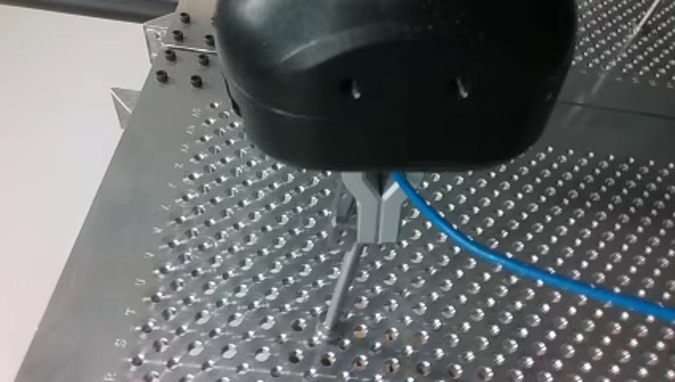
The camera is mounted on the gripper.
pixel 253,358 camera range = 11.5 in
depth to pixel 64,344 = 11.1 in
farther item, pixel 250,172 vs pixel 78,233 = pixel 250,172
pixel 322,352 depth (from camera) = 11.9 in
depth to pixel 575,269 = 14.4 in
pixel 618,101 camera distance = 19.7 in
